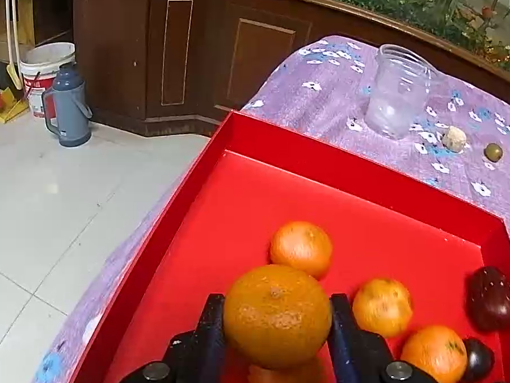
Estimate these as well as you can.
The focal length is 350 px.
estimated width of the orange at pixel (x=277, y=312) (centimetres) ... 3.3
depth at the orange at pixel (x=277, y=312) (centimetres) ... 9.9
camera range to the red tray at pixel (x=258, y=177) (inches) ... 9.5
